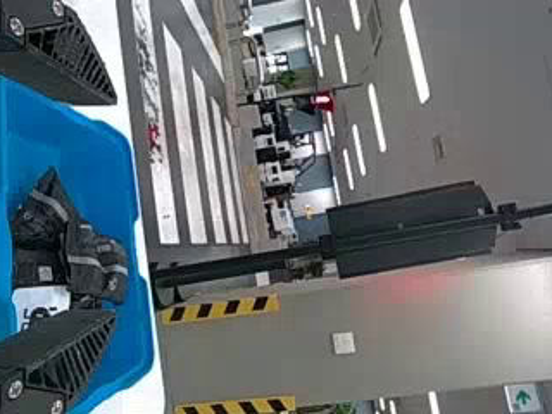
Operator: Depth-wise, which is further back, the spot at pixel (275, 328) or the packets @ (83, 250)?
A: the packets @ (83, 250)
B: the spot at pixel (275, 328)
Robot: B
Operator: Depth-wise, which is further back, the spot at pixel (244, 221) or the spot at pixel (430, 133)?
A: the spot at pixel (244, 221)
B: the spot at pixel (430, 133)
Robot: A
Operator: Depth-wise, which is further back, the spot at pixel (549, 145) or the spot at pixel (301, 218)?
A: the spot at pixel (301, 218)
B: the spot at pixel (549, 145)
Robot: A
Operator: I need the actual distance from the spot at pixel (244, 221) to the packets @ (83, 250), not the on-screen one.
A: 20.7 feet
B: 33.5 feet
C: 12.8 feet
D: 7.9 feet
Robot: A
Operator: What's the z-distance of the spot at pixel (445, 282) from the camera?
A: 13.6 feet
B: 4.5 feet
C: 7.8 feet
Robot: C
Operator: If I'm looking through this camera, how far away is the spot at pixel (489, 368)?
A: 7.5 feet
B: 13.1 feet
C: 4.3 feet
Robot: A
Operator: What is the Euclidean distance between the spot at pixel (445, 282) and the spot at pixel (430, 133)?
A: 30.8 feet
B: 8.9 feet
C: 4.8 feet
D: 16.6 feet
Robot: B
